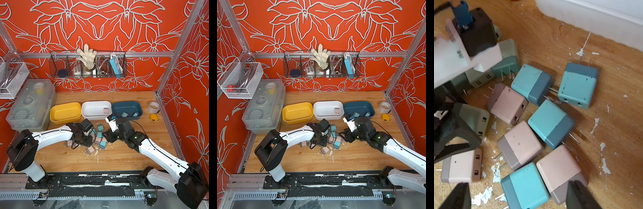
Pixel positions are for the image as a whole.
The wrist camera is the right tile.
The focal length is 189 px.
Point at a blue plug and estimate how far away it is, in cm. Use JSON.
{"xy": [524, 191], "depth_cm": 20.9}
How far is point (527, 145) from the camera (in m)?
0.227
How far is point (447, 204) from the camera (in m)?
0.075
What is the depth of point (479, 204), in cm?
24.3
